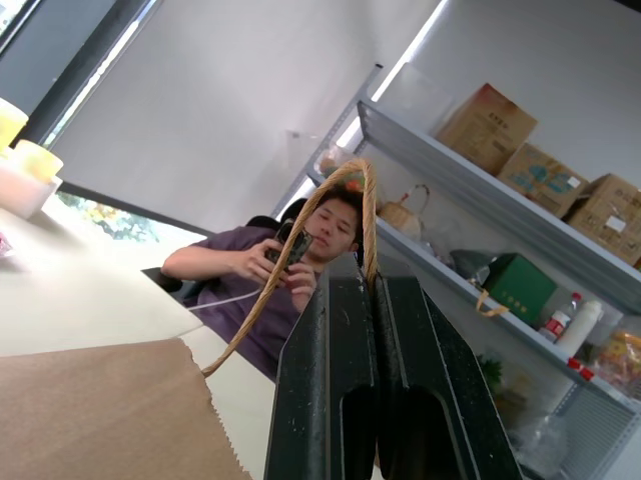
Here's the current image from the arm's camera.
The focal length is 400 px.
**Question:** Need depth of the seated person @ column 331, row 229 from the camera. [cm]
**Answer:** 108.7 cm

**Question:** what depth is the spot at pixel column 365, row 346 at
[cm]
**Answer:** 6.3 cm

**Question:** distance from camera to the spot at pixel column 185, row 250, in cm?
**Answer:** 107.7 cm

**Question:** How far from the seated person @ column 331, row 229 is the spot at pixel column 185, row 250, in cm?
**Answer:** 40.1 cm

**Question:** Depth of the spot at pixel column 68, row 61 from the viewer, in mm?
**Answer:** 851 mm

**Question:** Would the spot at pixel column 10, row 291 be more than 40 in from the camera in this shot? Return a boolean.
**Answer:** false

